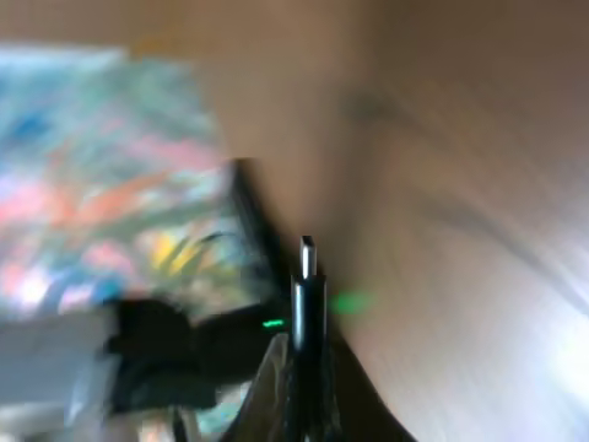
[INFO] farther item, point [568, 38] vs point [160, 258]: point [160, 258]
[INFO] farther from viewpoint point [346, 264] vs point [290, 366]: point [346, 264]
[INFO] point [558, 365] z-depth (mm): 155
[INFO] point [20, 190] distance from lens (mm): 836
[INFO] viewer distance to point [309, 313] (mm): 84
